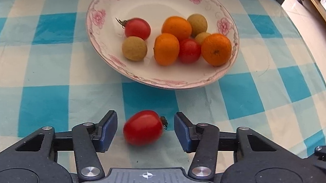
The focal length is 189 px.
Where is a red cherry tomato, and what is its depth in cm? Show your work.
Position in the image: (143, 127)
Endpoints: (137, 112), (151, 143)
Size in the image = sqrt((151 - 137)^2 + (143 - 112)^2) = 34 px
Real size ≈ 2.9 cm
Distance = focal length * real size / size in the image = 189 * 2.9 / 34 = 16.1 cm
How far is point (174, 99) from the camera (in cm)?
19.4
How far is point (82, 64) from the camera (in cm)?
20.0
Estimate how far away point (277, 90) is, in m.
0.212
